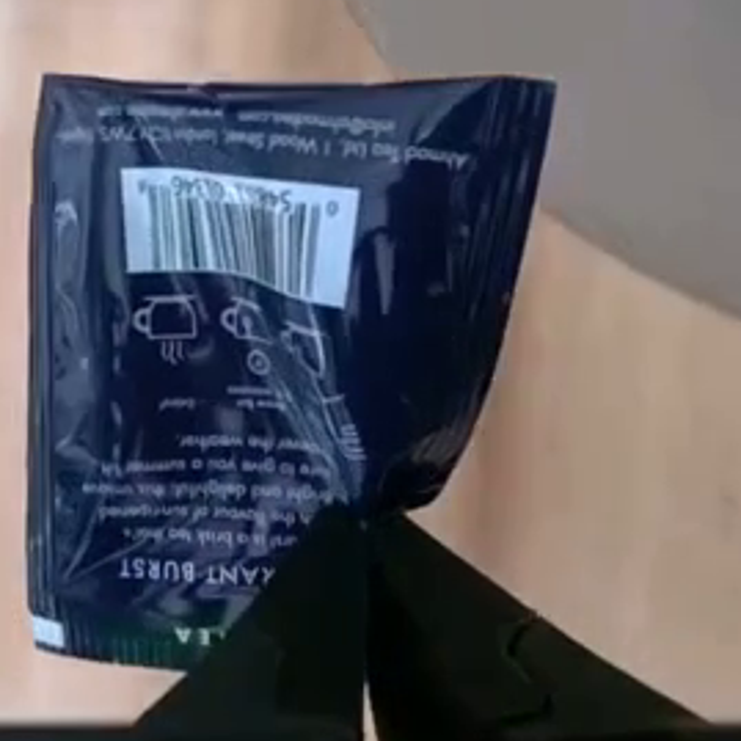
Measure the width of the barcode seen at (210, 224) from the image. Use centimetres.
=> 1.1 centimetres
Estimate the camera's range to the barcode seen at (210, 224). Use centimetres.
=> 10.3 centimetres
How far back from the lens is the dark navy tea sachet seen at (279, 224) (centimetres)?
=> 9.9 centimetres
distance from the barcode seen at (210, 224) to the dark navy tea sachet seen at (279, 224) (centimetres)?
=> 0.9 centimetres
